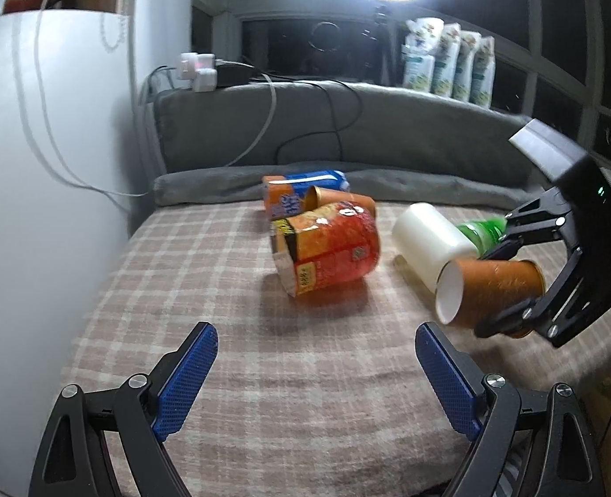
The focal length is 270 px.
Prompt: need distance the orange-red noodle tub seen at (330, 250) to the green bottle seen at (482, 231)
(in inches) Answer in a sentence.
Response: The real-world distance between the orange-red noodle tub seen at (330, 250) and the green bottle seen at (482, 231) is approximately 7.6 inches.

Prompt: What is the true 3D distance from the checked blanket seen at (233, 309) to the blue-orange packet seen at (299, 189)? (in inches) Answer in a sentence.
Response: Going straight from the checked blanket seen at (233, 309) to the blue-orange packet seen at (299, 189) covers 7.7 inches.

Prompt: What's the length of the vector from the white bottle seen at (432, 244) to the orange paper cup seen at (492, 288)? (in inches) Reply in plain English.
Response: Straight-line distance, the white bottle seen at (432, 244) to the orange paper cup seen at (492, 288): 4.0 inches.

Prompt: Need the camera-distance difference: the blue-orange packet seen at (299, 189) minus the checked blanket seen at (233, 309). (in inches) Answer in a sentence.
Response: Compared with the checked blanket seen at (233, 309), the blue-orange packet seen at (299, 189) is farther from the lens by 4.4 inches.

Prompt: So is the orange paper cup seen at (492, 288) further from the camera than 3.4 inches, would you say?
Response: yes

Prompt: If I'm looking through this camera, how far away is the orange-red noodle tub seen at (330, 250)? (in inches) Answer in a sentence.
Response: Looking through the camera, the orange-red noodle tub seen at (330, 250) is about 9.7 inches away.

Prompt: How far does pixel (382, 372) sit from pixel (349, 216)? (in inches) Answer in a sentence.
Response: Pixel (349, 216) and pixel (382, 372) are 5.8 inches apart.

